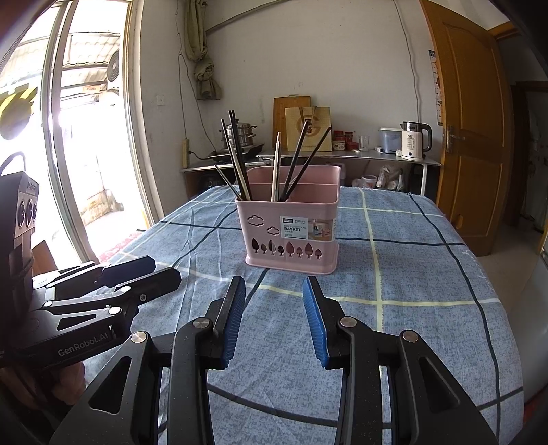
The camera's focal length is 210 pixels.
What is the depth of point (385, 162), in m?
1.350
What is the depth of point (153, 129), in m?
1.181
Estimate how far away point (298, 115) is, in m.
1.261
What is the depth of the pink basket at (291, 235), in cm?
29.7
